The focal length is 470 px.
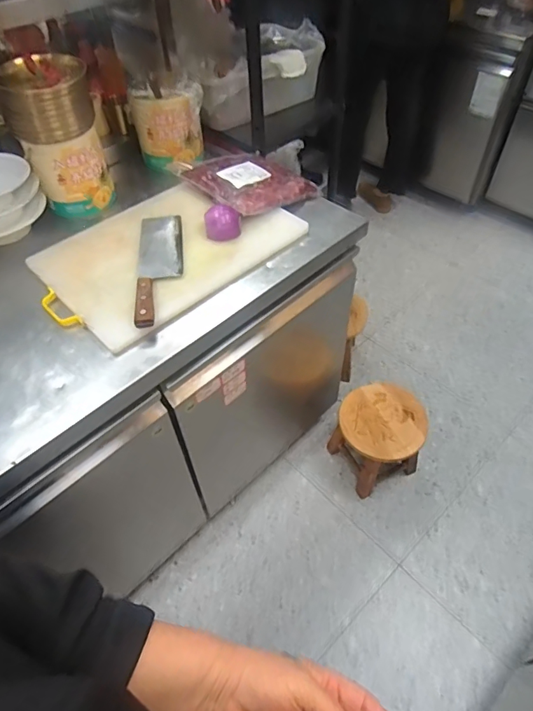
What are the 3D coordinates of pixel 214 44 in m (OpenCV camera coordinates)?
(-0.147, -0.881, 1.330)

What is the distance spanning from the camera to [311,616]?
4.052 feet

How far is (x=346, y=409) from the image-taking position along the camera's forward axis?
1.372m

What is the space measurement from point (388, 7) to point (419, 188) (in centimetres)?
87.5

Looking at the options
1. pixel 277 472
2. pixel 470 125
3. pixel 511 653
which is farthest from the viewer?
pixel 470 125

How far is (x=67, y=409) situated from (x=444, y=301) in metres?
1.670

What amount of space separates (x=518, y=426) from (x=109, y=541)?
4.444 ft

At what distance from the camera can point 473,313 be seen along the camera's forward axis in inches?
75.42

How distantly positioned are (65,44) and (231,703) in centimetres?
138.8

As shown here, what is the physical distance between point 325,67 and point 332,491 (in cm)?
122.8

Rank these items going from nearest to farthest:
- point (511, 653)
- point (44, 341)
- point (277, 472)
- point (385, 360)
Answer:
point (44, 341)
point (511, 653)
point (277, 472)
point (385, 360)

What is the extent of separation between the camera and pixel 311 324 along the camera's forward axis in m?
1.210

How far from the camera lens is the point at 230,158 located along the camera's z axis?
1097mm

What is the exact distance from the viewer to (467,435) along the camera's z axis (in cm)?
157.8

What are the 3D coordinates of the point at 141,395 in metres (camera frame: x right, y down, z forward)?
(-0.205, 0.065, 0.771)

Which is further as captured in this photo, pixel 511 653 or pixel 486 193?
pixel 486 193

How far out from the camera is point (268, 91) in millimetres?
1177

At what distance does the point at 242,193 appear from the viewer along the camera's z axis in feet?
3.306

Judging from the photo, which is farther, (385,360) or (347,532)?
(385,360)

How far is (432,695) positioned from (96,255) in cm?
125.9

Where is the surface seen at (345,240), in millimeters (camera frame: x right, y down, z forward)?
(163, -239, 972)

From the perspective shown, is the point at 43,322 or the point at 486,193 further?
the point at 486,193

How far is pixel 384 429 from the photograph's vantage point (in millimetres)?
1317
